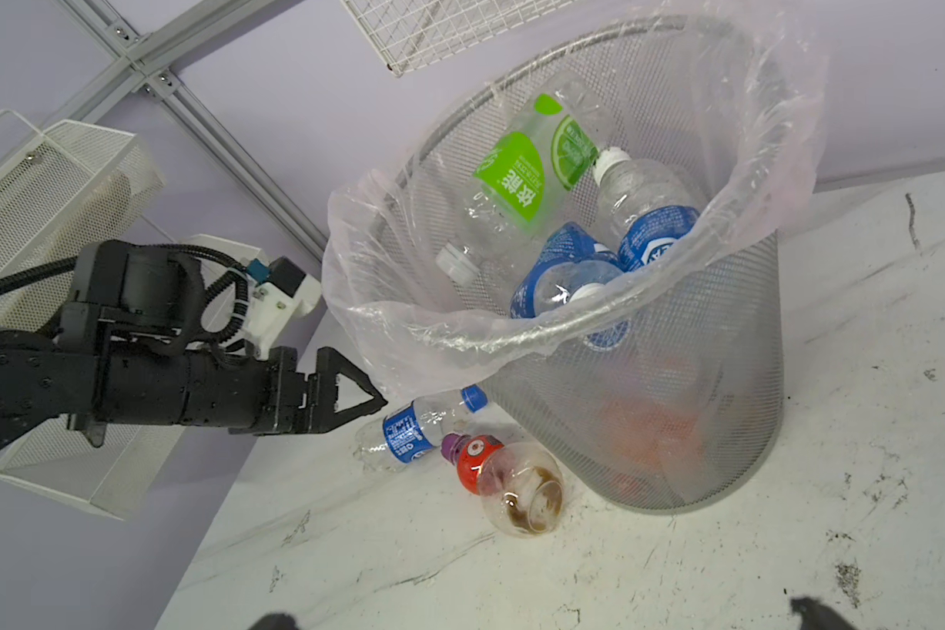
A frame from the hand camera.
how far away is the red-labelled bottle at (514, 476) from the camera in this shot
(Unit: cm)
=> roughly 51 cm
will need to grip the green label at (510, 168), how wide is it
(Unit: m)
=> roughly 0.05 m
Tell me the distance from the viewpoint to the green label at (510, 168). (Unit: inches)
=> roughly 14 in
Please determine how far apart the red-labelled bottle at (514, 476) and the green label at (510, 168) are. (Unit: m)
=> roughly 0.28 m
